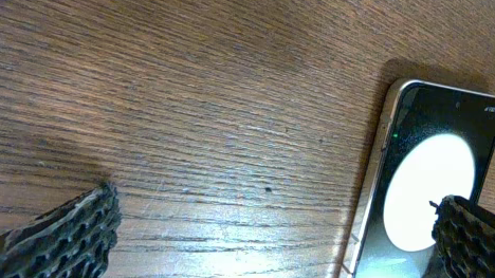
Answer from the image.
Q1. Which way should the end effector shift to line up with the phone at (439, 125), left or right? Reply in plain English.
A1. The lateral correction needed for the phone at (439, 125) is to the right.

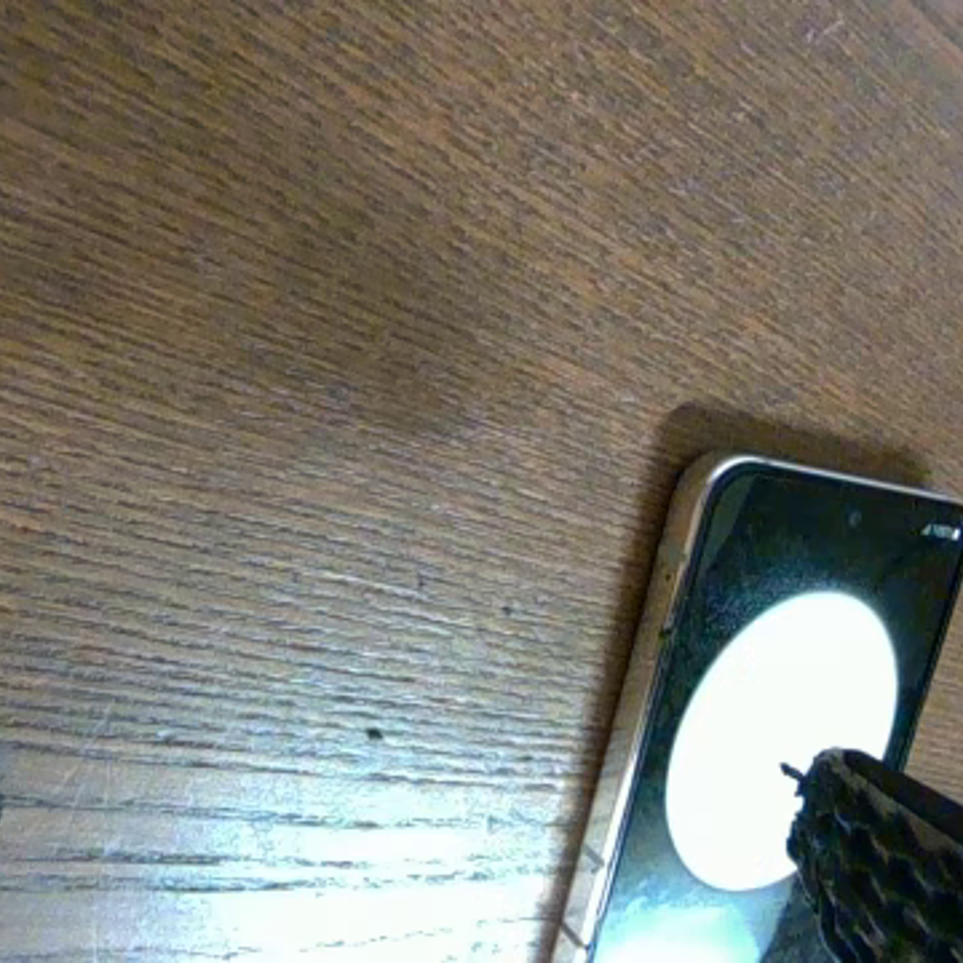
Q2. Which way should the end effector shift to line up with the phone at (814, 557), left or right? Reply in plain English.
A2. The lateral correction needed for the phone at (814, 557) is to the right.

